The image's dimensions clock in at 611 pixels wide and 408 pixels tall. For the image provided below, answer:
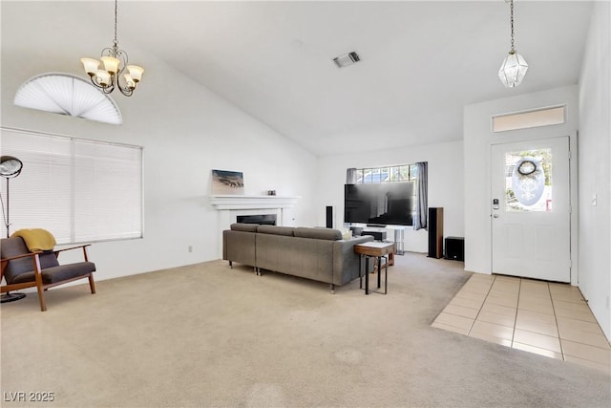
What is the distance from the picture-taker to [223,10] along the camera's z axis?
365 cm

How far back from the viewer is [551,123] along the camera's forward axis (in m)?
3.96

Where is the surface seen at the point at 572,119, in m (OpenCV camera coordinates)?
(3.66, -1.15, 3.82)

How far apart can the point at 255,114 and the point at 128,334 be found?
5.05m

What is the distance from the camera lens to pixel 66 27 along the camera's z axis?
12.8 ft

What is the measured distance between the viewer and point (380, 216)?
655 cm

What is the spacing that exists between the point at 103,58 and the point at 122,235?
2.81 meters

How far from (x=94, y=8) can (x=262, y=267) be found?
4.44m

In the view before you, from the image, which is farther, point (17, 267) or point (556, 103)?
point (556, 103)

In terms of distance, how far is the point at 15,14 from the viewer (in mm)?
3521

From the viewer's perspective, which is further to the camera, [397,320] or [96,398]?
[397,320]

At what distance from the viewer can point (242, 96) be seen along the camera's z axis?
18.7 feet

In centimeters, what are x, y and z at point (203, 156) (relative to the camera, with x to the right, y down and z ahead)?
(-203, -95, 555)

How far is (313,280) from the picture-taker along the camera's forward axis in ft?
13.3

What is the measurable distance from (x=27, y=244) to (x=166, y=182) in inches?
80.2

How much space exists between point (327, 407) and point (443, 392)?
71cm

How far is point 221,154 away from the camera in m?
5.84

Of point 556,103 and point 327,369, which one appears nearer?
point 327,369

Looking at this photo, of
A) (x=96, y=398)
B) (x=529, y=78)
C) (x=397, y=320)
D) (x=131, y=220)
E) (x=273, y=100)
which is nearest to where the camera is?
(x=96, y=398)

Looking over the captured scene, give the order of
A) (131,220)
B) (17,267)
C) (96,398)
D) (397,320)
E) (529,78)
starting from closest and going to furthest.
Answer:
(96,398) → (397,320) → (17,267) → (529,78) → (131,220)

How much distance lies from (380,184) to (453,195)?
1.57 m

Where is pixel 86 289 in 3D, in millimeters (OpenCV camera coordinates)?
(-3004, 1165, 3812)

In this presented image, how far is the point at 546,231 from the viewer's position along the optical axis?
3.98 metres
